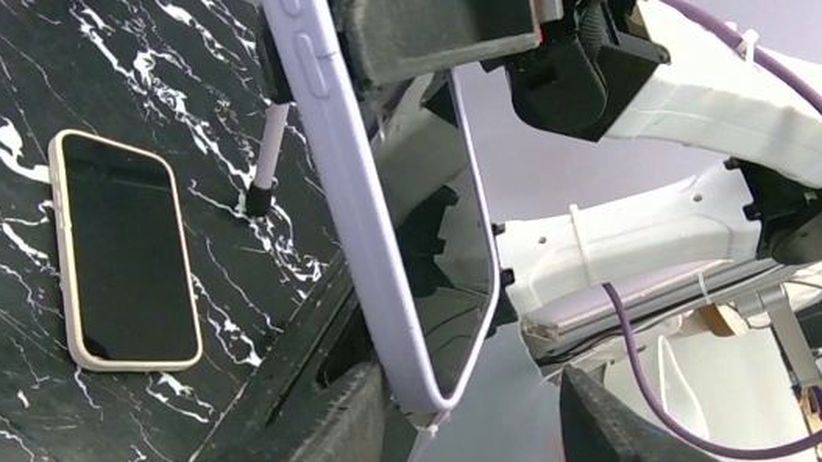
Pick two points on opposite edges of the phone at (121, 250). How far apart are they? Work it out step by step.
Real span ≈ 7.8 cm
Endpoints: (60, 257), (184, 244)
Span in the image = √((184 − 60)² + (257 − 244)²) = 125 px
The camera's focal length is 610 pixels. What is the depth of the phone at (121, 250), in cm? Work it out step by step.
Distance = focal length × real span ÷ span in the image = 610 × 7.8 ÷ 125 = 38.1 cm
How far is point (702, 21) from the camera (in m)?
0.33
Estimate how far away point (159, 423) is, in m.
0.36
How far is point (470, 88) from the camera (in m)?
0.71
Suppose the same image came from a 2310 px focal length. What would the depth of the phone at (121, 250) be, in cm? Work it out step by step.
Distance = focal length × real span ÷ span in the image = 2310 × 7.8 ÷ 125 = 144.1 cm
